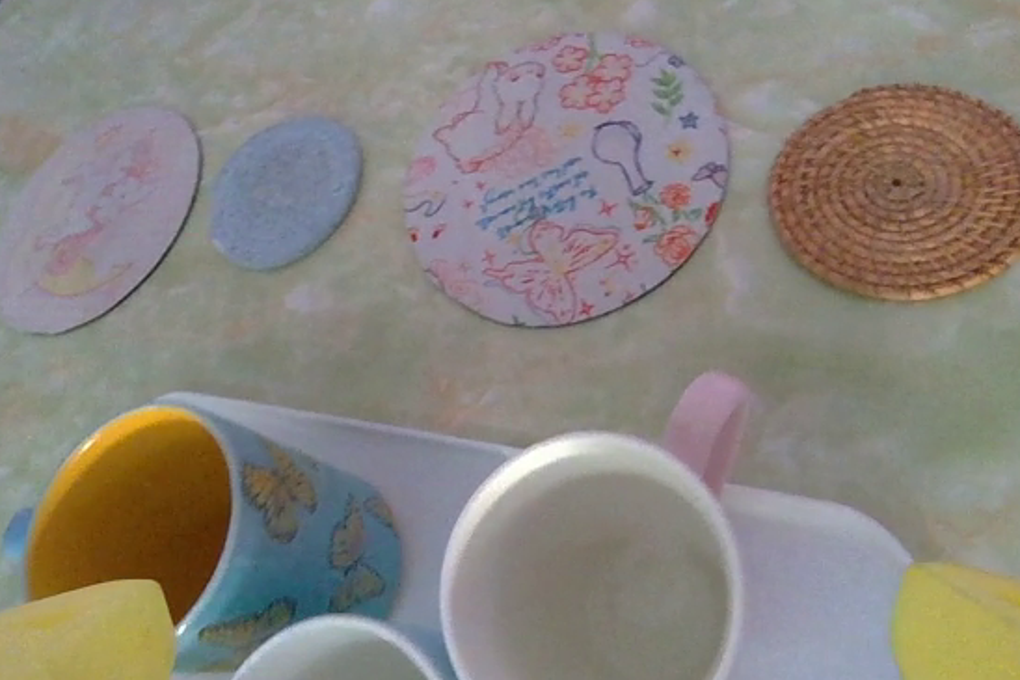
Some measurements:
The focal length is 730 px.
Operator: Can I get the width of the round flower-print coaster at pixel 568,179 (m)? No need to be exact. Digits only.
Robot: 0.17
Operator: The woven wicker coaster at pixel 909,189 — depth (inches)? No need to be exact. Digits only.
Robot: 12
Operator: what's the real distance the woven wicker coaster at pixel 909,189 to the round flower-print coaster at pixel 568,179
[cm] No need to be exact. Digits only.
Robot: 16
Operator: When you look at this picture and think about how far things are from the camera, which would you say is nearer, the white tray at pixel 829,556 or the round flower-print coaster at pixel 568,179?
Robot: white tray
